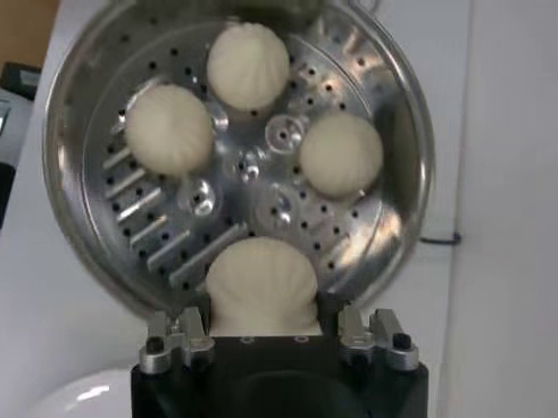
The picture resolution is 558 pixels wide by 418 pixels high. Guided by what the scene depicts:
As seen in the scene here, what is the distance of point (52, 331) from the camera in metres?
0.42

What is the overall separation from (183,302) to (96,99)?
0.634ft

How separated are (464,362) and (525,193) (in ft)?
0.72

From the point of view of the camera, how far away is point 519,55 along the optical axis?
49.4 centimetres

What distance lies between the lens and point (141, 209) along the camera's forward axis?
323mm

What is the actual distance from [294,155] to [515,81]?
33.2 centimetres

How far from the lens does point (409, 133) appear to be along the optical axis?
0.32 metres

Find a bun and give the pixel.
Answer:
(260, 286)

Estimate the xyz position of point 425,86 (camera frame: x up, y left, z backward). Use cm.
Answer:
(17.9, -21.4, -57.0)

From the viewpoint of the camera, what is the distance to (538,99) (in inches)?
17.83

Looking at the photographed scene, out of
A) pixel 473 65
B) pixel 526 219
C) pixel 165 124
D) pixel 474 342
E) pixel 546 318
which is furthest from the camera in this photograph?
pixel 473 65

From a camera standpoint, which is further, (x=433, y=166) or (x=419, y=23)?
(x=419, y=23)

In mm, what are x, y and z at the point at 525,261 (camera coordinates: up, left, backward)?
(-57, -262, -418)

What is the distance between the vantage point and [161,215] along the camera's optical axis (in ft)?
1.07

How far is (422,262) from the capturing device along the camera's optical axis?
0.52 m

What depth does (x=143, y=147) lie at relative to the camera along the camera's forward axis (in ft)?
0.97

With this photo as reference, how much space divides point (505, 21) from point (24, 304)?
0.72 metres

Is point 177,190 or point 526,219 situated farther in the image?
point 526,219
